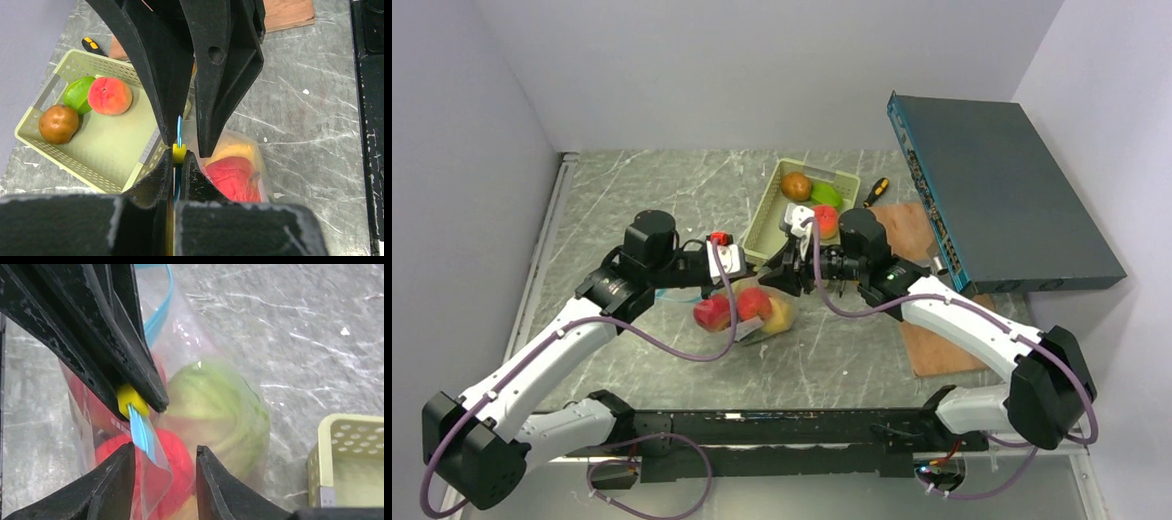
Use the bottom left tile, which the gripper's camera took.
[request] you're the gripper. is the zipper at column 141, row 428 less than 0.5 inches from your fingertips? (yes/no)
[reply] No.
